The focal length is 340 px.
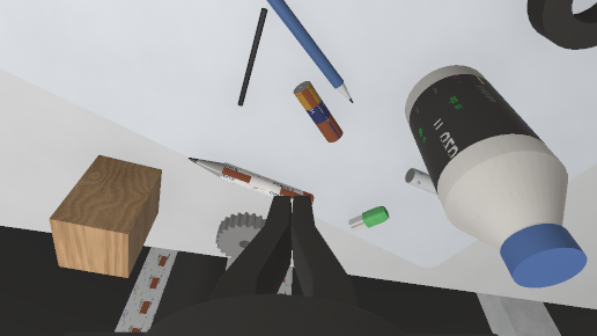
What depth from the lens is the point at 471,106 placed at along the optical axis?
0.647ft

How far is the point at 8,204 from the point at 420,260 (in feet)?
1.387

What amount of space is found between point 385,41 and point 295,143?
0.105 metres

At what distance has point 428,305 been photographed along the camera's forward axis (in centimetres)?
206.3

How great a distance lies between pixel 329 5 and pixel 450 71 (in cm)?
9.4

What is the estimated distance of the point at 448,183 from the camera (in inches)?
7.11

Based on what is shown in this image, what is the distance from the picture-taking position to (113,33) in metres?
0.233

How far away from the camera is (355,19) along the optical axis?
22.1cm

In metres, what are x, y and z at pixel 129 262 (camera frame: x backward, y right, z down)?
(-0.275, -0.132, 0.074)

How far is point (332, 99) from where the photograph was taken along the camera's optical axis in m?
0.259

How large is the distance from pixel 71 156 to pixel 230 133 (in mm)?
142

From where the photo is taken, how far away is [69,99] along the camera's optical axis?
0.265 metres

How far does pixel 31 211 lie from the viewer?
0.347 m

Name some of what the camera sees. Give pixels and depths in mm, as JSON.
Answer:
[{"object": "marker", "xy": [250, 180], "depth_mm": 296}, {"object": "bottle", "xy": [494, 174], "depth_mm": 162}, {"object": "plug", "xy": [369, 218], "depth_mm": 325}, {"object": "pen", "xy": [297, 30], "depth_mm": 219}, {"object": "block", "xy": [107, 217], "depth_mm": 257}, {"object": "battery", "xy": [318, 111], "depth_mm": 250}]

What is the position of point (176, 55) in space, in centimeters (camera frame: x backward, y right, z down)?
(-24.1, -8.4, -7.8)
